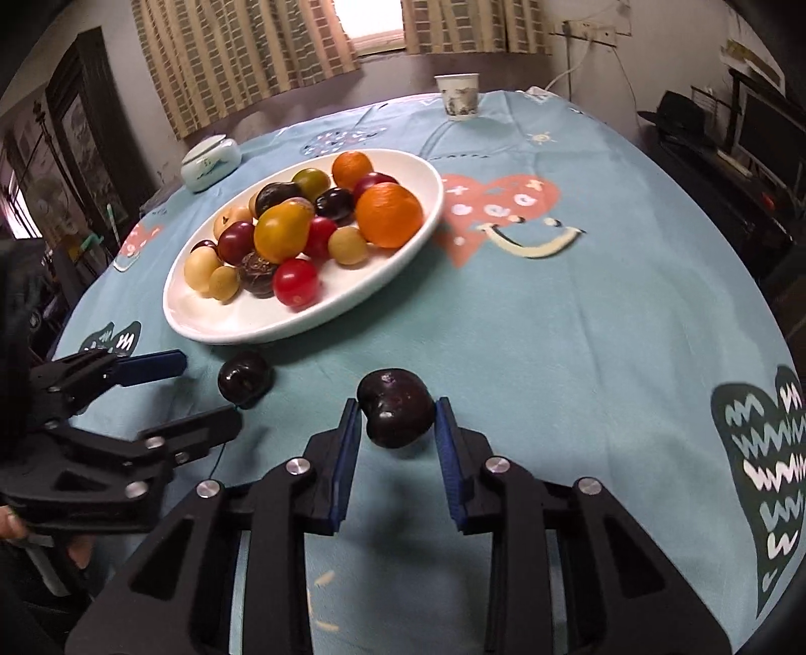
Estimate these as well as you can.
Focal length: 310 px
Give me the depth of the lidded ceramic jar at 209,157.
About 44.4 centimeters
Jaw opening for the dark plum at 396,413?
About 2.6 centimeters
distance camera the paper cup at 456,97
About 38.2 centimeters
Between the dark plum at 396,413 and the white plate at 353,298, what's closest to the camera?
The dark plum
